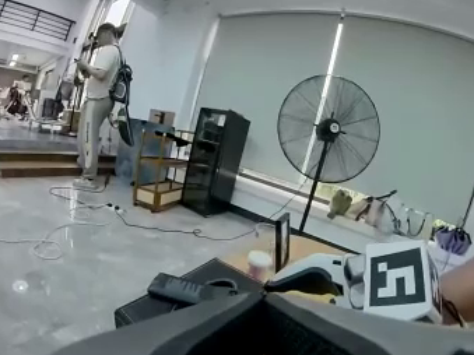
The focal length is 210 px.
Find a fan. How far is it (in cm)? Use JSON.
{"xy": [327, 120], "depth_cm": 147.5}
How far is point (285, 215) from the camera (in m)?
0.623
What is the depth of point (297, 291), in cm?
28.0
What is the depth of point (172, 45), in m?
2.718
